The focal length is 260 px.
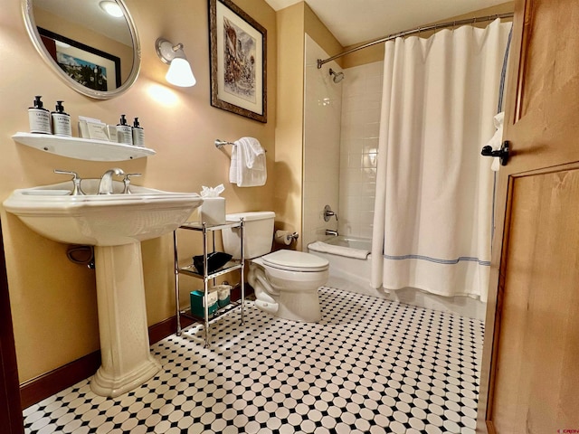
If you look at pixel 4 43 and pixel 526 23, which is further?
pixel 4 43

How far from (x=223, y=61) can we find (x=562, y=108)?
1794mm

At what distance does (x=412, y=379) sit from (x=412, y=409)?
0.57 ft

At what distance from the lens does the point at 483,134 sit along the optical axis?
65.8 inches

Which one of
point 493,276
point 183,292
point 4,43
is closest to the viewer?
point 493,276

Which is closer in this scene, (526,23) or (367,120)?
(526,23)

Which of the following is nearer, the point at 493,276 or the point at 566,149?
the point at 566,149

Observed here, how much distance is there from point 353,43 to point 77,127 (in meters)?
2.52

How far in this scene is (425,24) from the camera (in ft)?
7.47

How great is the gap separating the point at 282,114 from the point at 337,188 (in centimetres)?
98

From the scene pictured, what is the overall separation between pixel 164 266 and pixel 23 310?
57 cm

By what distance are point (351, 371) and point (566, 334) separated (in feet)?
3.33

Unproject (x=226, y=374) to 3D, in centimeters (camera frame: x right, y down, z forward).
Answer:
(-29, 72, 120)

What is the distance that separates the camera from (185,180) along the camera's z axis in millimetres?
1546

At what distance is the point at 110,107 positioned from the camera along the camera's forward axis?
3.93 ft

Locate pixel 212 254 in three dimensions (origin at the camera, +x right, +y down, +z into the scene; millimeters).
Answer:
(-448, 217, 1523)

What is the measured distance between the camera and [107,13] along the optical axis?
117 centimetres

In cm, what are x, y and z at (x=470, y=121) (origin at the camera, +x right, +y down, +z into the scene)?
(120, -63, 173)

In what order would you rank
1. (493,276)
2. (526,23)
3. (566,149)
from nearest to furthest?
(566,149)
(526,23)
(493,276)

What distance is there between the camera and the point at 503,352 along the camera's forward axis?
0.63 m

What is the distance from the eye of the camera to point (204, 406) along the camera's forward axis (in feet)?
3.37

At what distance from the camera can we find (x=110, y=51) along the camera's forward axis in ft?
3.91

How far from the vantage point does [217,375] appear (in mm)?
1194
